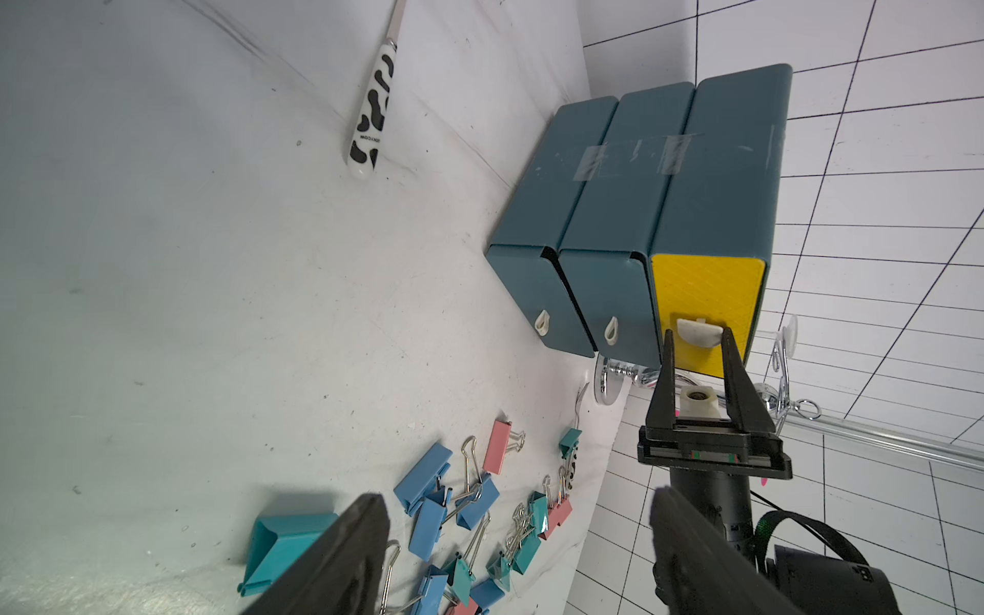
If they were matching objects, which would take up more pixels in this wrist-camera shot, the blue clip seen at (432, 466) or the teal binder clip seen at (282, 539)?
the teal binder clip
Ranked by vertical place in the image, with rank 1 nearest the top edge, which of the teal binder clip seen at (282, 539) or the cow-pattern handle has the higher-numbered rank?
the teal binder clip
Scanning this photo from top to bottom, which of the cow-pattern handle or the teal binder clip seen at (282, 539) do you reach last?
the teal binder clip
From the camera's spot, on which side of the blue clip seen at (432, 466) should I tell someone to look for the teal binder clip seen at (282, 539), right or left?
left
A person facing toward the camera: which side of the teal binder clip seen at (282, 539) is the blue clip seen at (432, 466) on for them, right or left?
left
